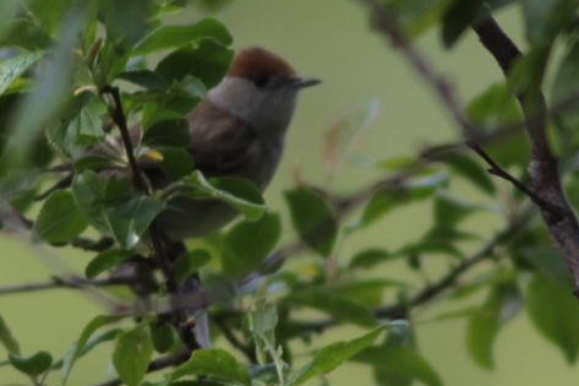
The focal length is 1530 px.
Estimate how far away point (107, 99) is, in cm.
52.9
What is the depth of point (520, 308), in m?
0.664
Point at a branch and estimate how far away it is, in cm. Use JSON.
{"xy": [154, 228], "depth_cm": 55.5}
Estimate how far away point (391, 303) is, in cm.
68.3
